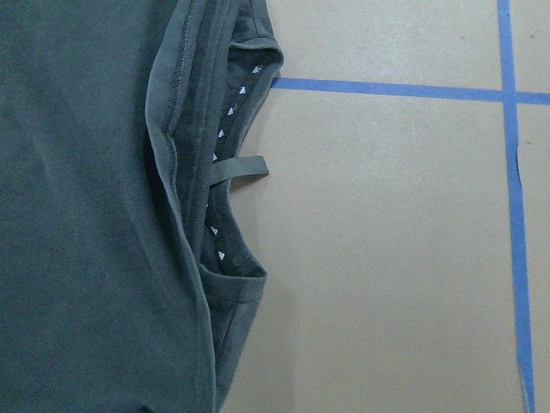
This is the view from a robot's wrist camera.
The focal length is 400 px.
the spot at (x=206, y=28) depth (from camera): 0.315 m
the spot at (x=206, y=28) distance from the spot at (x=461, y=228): 0.245 m
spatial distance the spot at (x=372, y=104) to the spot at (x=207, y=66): 0.131 m
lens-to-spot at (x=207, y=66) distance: 0.304 m
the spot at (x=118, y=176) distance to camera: 0.280 m
